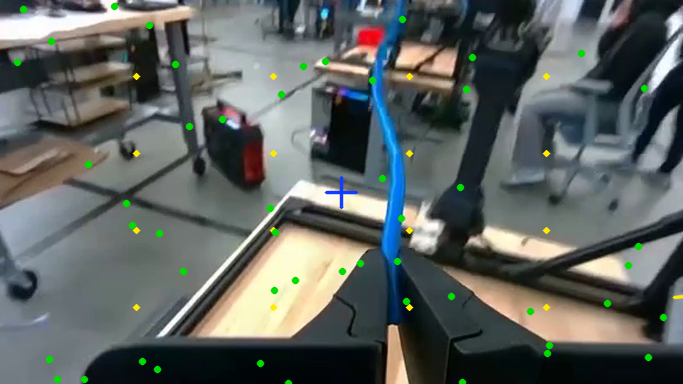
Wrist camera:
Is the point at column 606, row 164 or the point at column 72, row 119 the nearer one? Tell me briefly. It's the point at column 72, row 119.
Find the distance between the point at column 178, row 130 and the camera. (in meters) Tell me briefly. Depth: 3.1 m.
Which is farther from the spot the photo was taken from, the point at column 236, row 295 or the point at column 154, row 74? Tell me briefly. It's the point at column 154, row 74.
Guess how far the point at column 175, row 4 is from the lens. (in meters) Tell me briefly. Depth: 1.9 m.
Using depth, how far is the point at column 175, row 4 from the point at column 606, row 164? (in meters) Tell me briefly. Estimated: 3.3 m.
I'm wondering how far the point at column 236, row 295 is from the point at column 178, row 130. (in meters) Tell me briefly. It comes to 2.7 m.
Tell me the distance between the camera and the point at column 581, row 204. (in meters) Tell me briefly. Estimated at 2.5 m.
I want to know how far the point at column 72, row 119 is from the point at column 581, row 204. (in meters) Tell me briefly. 3.0 m or so.
